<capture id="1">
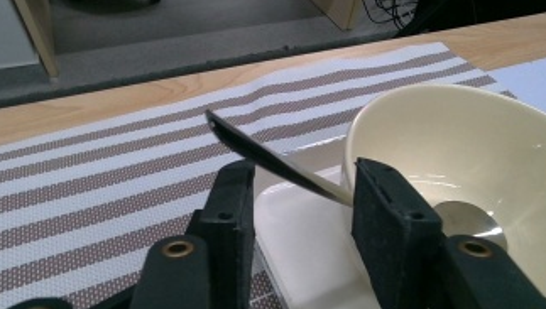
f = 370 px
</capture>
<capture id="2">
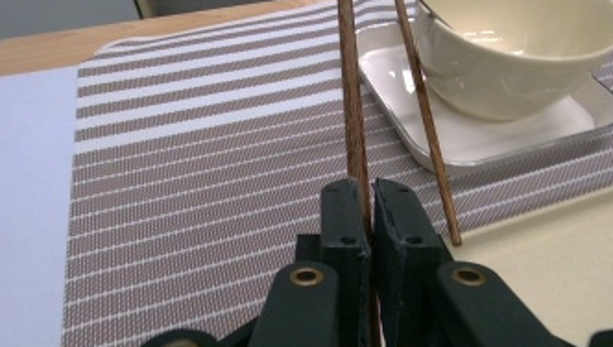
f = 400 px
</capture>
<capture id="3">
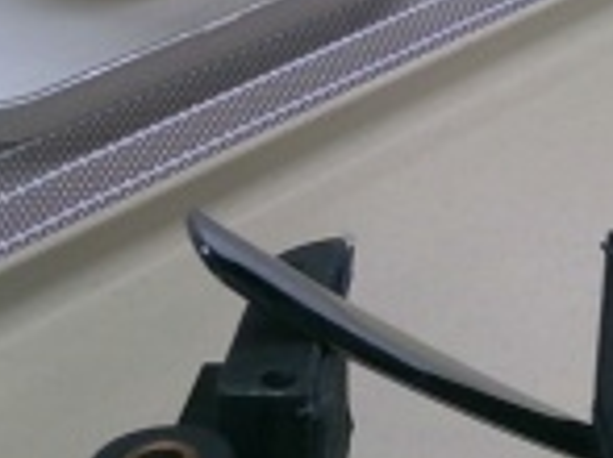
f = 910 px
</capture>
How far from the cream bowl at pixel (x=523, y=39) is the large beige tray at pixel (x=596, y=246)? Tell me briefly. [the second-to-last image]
Roughly 0.16 meters.
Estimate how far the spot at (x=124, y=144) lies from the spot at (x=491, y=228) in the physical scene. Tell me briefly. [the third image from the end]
Just about 0.22 meters.
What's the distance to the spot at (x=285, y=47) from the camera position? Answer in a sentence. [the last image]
I'd say 0.25 meters.
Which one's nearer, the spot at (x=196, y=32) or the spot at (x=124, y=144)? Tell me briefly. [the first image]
The spot at (x=124, y=144).
